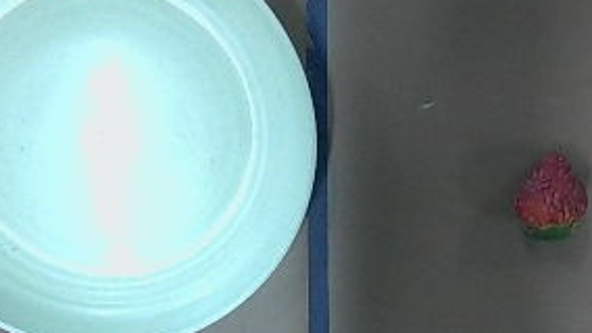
**Which word should go in the gap of 'in real life, the strawberry located at column 551, row 202 is ___ than the plate located at column 92, row 123', bigger or smaller?**
smaller

**Taking max over x of the image's centre point and the strawberry located at column 551, row 202, which would be picked, the centre or the object?**
the object

**If only the right half of the picture were kept, would the part of the plate located at column 92, row 123 be cropped out?**
yes

**With a single light equally far from each, which of the strawberry located at column 551, row 202 or the plate located at column 92, row 123 would shade a bigger patch of the surface behind it?**
the plate

**Suppose another picture is butted against this photo's left edge. Is the plate located at column 92, row 123 nearer that shared border than the opposite edge?**
yes

